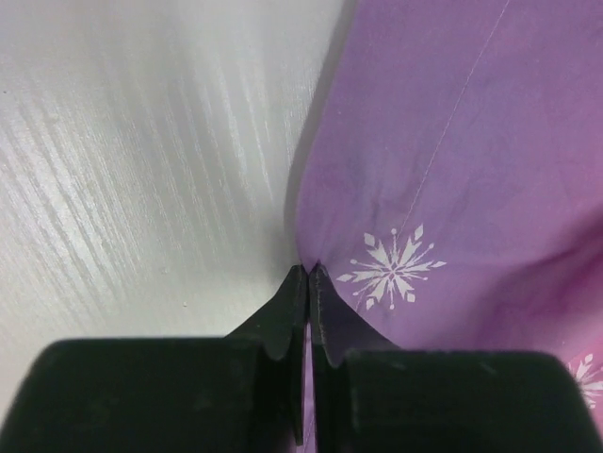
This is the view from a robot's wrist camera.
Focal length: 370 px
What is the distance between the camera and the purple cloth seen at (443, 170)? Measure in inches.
Around 5.4 inches

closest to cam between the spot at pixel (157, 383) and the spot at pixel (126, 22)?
The spot at pixel (157, 383)

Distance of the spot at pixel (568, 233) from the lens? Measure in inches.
Around 6.4 inches

